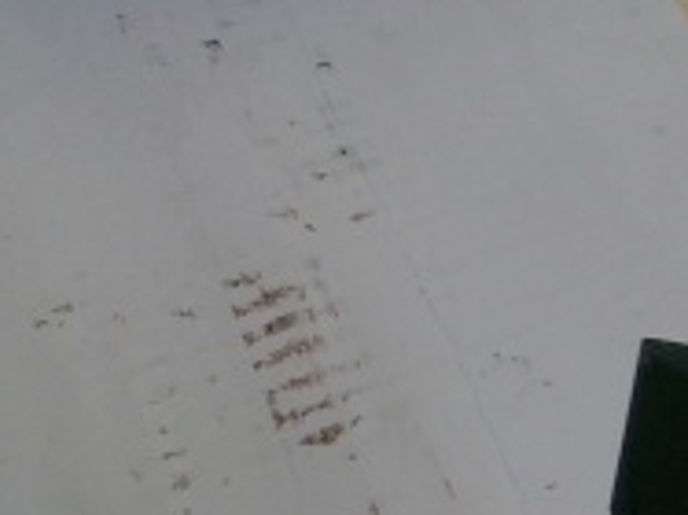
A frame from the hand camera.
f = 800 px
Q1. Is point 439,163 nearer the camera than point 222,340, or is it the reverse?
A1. point 222,340

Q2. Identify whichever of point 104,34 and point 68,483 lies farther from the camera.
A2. point 104,34

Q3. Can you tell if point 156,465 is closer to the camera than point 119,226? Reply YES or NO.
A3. YES

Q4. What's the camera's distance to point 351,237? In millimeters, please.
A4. 331mm

